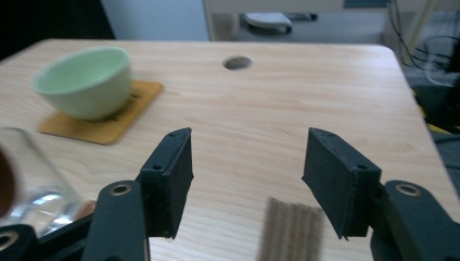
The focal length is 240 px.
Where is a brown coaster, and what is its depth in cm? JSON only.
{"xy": [291, 236], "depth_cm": 18.5}
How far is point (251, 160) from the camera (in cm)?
25.3
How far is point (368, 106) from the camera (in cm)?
29.6
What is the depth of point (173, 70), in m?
0.420
